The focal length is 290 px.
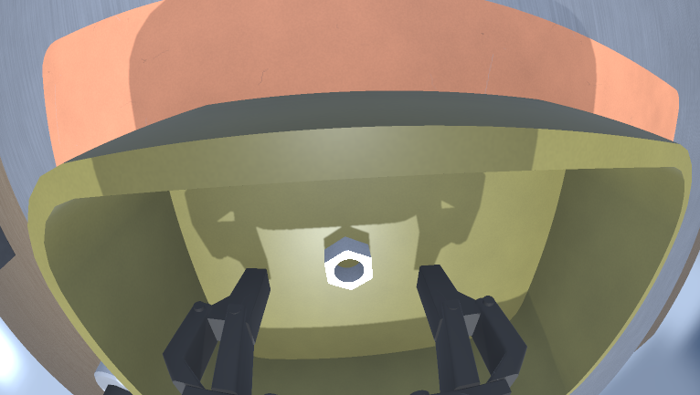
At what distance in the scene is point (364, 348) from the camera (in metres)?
0.156

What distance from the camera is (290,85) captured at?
97 mm

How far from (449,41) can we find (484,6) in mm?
24

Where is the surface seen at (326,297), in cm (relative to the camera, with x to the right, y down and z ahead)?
(-1.1, 5.0, 13.6)

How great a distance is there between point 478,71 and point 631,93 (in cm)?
11.8

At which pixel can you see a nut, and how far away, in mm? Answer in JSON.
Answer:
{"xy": [348, 274], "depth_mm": 124}

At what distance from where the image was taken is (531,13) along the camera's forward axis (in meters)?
0.088

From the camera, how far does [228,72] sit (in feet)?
0.302

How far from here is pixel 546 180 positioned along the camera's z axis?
0.118m

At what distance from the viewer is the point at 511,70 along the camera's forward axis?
0.099 meters

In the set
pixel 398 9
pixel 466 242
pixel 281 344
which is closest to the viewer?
pixel 398 9

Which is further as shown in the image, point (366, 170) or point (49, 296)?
point (49, 296)

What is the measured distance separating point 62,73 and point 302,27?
122mm

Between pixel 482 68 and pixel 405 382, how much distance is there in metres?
0.166

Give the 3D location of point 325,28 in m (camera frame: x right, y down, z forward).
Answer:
(-0.008, -0.060, 0.089)

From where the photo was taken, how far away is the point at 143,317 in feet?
0.251

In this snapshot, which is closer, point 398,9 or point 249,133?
point 249,133

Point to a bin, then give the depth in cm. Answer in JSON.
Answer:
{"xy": [377, 332], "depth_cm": 15.0}

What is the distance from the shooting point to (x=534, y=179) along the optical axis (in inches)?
4.62
